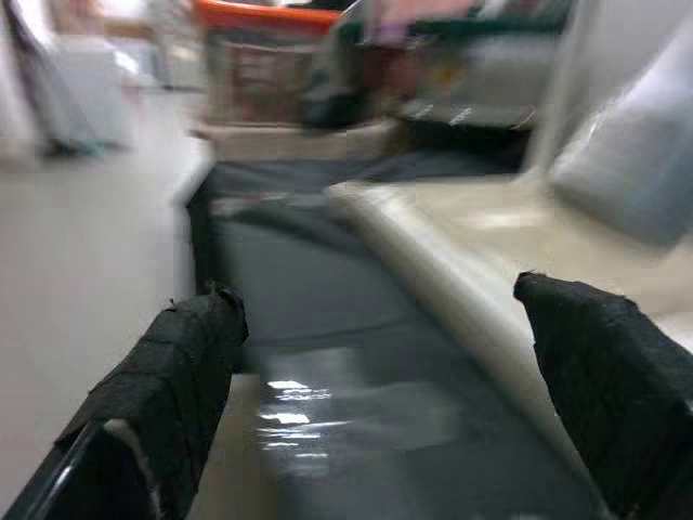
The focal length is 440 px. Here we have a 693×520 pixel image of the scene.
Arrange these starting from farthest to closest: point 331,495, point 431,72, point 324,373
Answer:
point 431,72 → point 324,373 → point 331,495

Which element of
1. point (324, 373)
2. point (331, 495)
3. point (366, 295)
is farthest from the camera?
point (366, 295)

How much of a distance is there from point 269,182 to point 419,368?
0.503 meters

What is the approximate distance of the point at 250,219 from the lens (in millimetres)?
613

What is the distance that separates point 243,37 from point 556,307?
48.23 inches

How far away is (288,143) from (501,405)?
103.9cm

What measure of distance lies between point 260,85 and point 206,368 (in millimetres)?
1223

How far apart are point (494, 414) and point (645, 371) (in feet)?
0.939

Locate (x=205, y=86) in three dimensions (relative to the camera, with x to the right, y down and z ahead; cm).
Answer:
(-38.6, -47.1, 117.4)

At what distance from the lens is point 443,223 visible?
57.9 cm

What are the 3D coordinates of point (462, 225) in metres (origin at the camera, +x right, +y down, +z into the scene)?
(0.151, -0.046, 0.580)

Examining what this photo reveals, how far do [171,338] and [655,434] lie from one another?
7.6 centimetres

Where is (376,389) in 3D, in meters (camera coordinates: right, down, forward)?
(0.021, 0.099, 0.338)

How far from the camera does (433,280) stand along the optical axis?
45.8 centimetres

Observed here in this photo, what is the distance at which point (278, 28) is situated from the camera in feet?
3.738

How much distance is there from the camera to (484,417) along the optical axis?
0.321 meters

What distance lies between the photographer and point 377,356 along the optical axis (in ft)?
1.225

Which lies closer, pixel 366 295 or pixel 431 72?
pixel 366 295

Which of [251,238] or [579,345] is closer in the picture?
[579,345]

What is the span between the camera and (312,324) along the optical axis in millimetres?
408

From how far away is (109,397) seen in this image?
62 mm

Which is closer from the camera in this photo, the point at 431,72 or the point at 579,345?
the point at 579,345

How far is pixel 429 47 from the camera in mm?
1058
